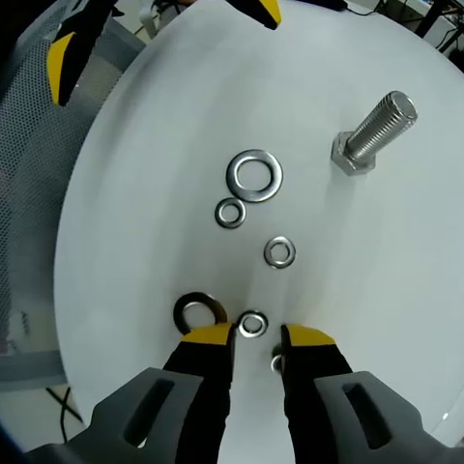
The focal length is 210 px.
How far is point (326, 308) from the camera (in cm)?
12.2
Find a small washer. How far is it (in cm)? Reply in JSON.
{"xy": [279, 241], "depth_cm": 12.4}
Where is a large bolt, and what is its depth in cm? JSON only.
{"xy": [393, 115], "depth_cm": 6.4}
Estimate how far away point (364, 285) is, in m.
0.122
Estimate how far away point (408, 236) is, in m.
0.122
